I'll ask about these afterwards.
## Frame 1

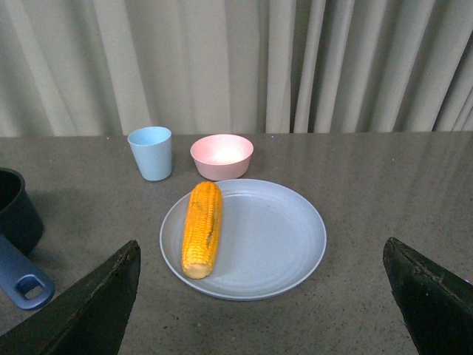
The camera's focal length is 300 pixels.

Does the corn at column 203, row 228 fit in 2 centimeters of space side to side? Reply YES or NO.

NO

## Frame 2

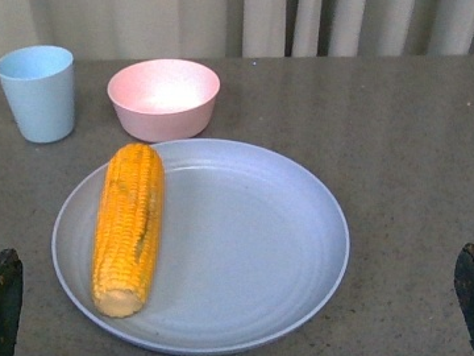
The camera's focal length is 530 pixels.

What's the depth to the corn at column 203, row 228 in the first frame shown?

~37.3 centimeters

